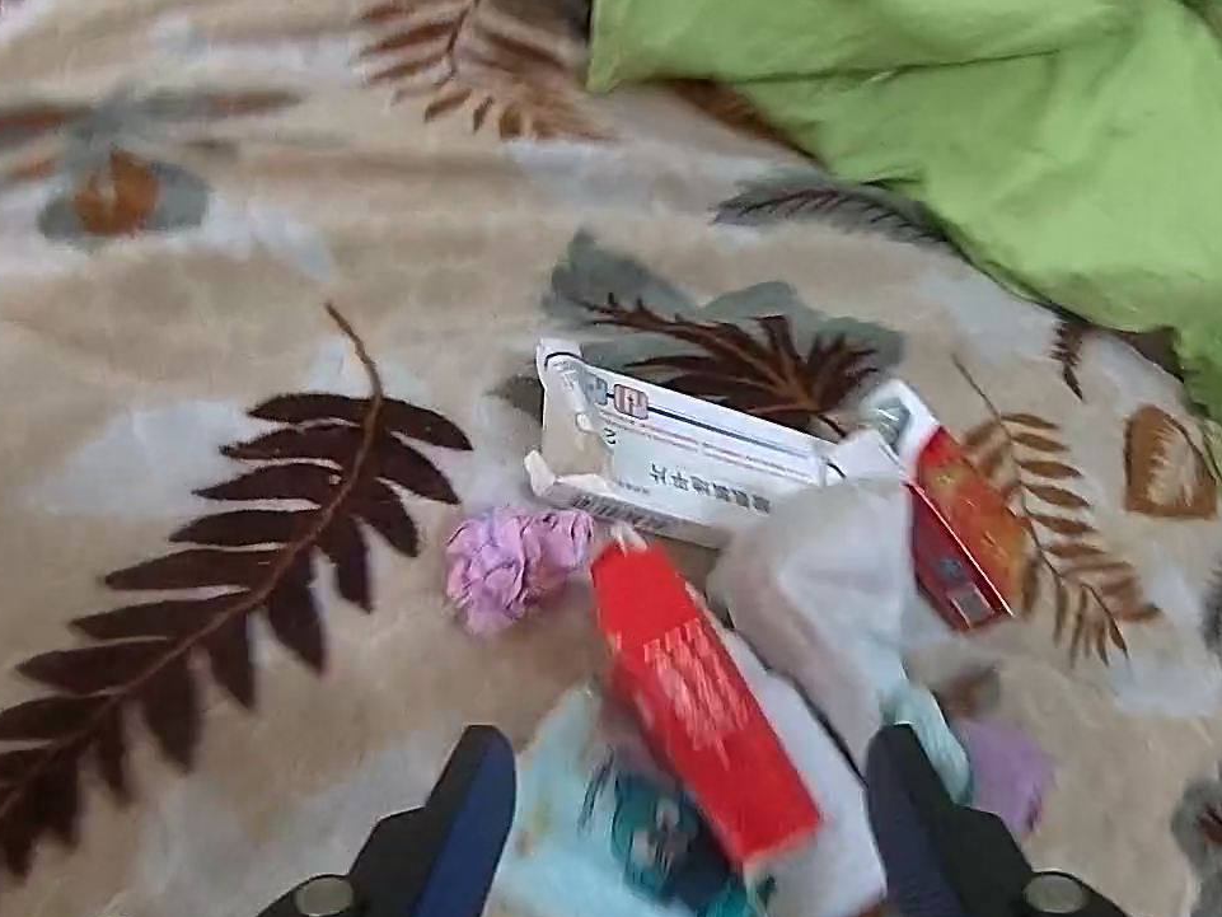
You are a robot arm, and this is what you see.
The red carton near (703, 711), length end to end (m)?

0.074 m.

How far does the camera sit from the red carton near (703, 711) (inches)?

6.2 in.

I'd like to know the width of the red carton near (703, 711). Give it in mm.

24 mm.

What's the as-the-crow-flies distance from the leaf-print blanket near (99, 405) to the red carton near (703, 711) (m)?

0.177 m.

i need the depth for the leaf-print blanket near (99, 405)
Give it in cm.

16.4 cm.

